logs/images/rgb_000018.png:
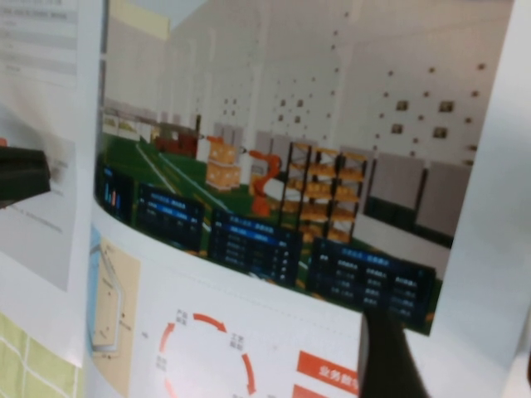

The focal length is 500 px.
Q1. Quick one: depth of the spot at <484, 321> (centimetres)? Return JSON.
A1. {"estimate_cm": 12.6}

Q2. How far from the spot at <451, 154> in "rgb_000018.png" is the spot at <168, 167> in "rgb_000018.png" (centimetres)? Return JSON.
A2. {"estimate_cm": 9.0}

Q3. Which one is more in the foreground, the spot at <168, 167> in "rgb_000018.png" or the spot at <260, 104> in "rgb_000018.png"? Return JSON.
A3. {"estimate": "spot at <260, 104> in \"rgb_000018.png\""}

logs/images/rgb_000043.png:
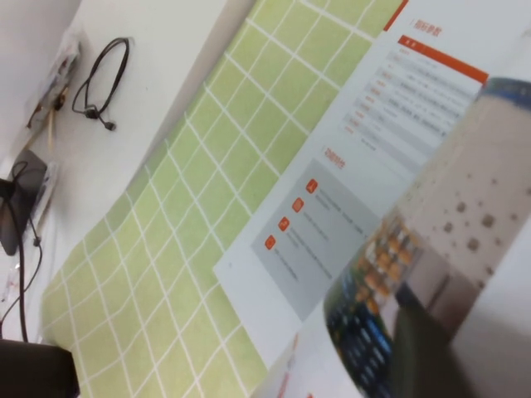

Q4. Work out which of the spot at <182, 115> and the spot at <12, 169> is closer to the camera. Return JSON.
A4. {"estimate": "spot at <182, 115>"}

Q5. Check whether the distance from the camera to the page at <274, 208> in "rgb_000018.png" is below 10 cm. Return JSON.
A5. {"estimate": false}

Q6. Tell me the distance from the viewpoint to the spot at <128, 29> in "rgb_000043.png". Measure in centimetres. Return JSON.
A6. {"estimate_cm": 79.6}

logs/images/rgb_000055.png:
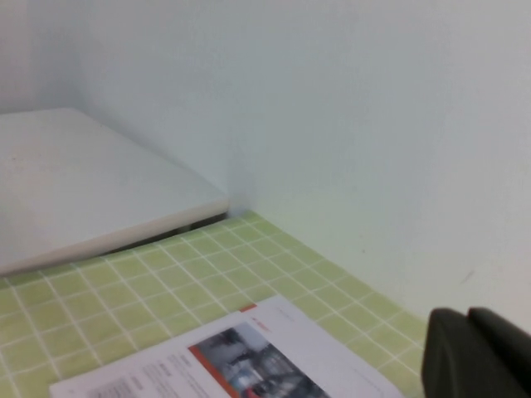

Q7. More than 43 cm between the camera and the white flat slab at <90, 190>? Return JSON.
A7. {"estimate": true}

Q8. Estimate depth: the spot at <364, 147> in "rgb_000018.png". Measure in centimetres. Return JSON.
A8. {"estimate_cm": 13.3}

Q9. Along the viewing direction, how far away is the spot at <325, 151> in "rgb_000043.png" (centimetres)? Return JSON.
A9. {"estimate_cm": 36.1}

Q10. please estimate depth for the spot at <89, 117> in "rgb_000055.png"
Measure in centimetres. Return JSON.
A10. {"estimate_cm": 121.5}

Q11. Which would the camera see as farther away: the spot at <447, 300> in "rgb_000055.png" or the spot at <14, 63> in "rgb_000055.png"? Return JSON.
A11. {"estimate": "spot at <14, 63> in \"rgb_000055.png\""}

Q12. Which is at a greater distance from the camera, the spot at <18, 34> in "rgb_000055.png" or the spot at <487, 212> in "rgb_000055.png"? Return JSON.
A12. {"estimate": "spot at <18, 34> in \"rgb_000055.png\""}

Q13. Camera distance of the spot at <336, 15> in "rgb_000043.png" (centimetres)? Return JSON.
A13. {"estimate_cm": 40.7}

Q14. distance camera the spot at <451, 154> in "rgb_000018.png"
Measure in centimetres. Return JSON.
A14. {"estimate_cm": 12.3}

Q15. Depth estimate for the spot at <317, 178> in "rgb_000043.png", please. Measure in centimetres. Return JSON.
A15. {"estimate_cm": 36.0}

